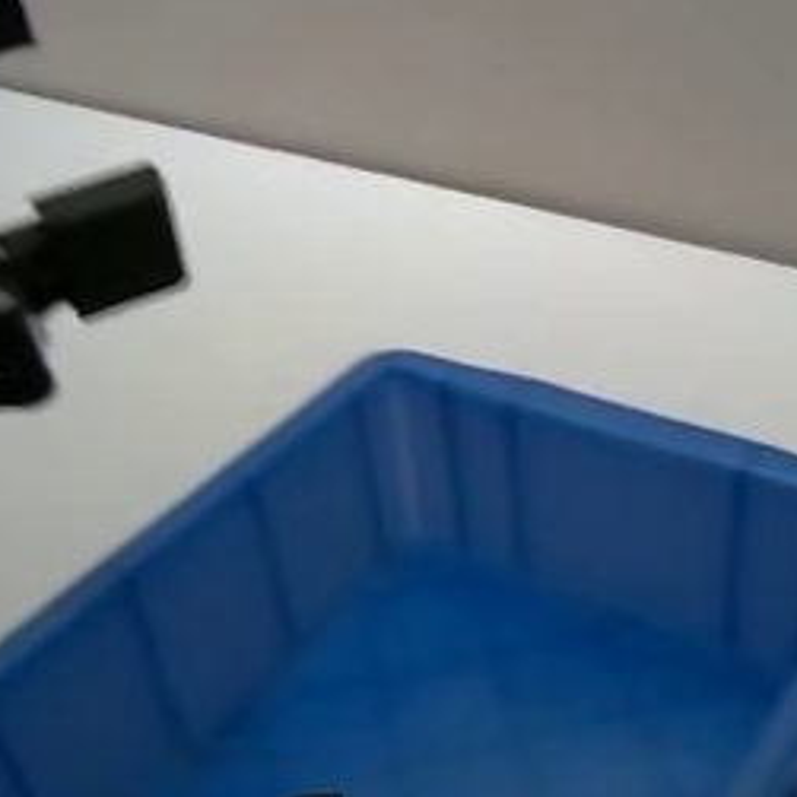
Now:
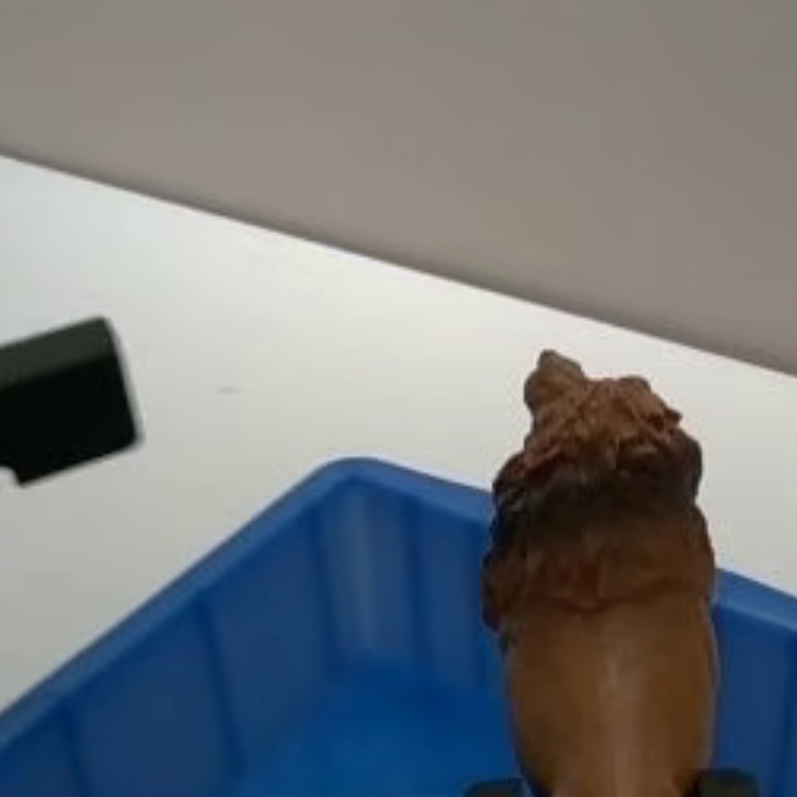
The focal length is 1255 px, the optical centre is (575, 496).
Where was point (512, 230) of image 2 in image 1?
[535, 141]
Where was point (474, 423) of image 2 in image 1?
[506, 324]
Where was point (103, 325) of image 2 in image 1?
[152, 171]
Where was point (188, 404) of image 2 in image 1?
[229, 320]
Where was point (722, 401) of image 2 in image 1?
[741, 295]
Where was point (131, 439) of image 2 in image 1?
[180, 279]
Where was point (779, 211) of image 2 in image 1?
[795, 107]
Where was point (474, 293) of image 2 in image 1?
[500, 205]
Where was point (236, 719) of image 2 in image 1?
[290, 597]
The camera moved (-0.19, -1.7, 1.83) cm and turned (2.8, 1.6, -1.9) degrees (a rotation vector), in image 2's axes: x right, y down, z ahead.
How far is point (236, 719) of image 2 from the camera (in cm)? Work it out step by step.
In image 1: (290, 597)
Lens distortion: small
Without the rotation = (290, 597) rotated by (-2.8, -1.6, 1.9) degrees = (247, 650)
Parallax in y = 650 − 719 = -69 px
Pixels from centre = 650 − 496 = 154 px
Depth = (focal length × move down − pixels from centre × move ahead) ÷ parallax = (1255 × (-1.7) − 154 × 1.83) ÷ (-69) = (-2133.5 − 281.82) ÷ (-69) = -2415.32 ÷ (-69) = 35.0 cm
